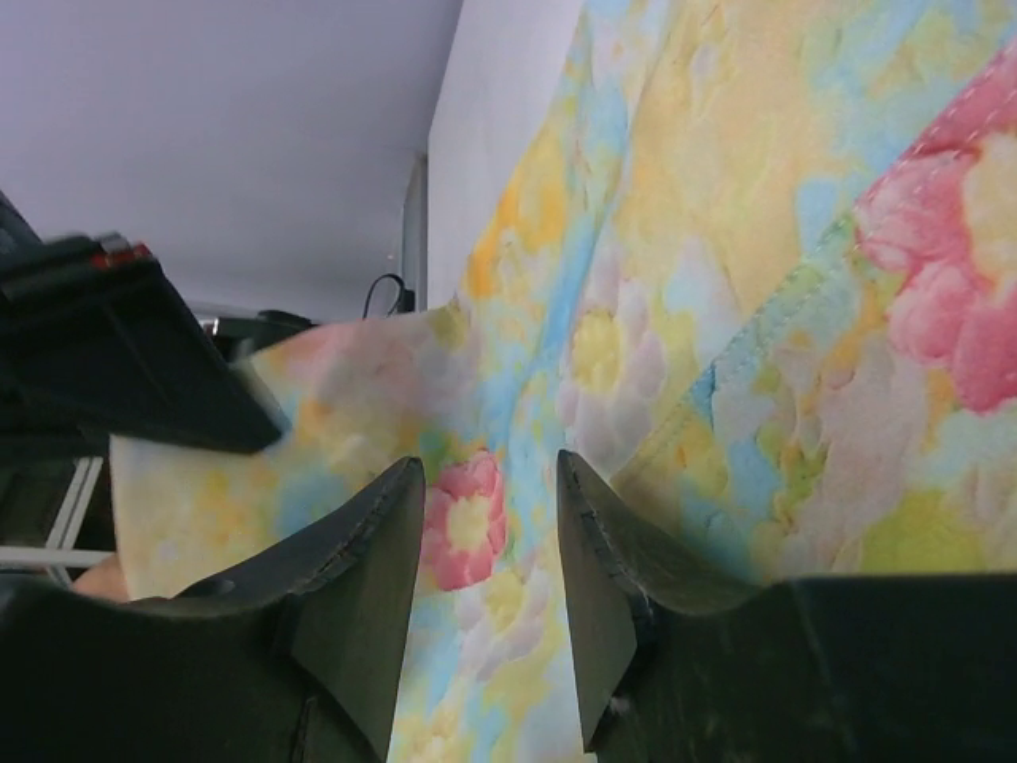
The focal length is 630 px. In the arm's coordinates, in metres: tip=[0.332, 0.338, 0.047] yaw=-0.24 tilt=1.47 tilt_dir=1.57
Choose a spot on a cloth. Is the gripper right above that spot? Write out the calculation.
Cloth: pixel (739, 286)
Going straight down, the gripper lands at: (578, 477)
Gap right in the picture ≈ 0.064 m
Gap up in the picture ≈ 0.016 m
Picture right, in the arm's axes = (cos(yaw), sin(yaw)) = (cos(-0.24), sin(-0.24)) = (0.971, -0.238)
Picture up, in the arm's axes = (-sin(yaw), cos(yaw)) = (0.238, 0.971)
Move = gap right * picture right + gap up * picture up = 0.064 * (0.971, -0.238) + 0.016 * (0.238, 0.971) = (0.066, 0.000) m
Target = tip + move = (0.332, 0.338) + (0.066, 0.000) = (0.398, 0.338) m
Distance to move = sqrt(0.066^2 + 0.000^2) = 0.066 m
Lined up (within 0.02 m)? 0.066 >= 0.02, so no
